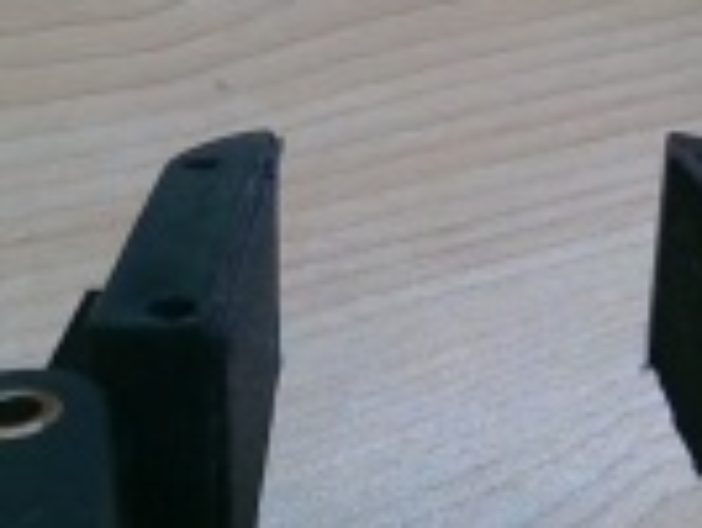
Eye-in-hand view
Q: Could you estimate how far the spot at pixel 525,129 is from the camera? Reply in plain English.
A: The spot at pixel 525,129 lies at roughly 20.4 cm from the camera.
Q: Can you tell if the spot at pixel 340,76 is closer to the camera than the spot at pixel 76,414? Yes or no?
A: no
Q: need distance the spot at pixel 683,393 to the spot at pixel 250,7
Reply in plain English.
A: Straight-line distance, the spot at pixel 683,393 to the spot at pixel 250,7: 14.0 cm.
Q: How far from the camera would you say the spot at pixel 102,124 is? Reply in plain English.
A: From the viewpoint of this photo, the spot at pixel 102,124 is 19.0 cm away.
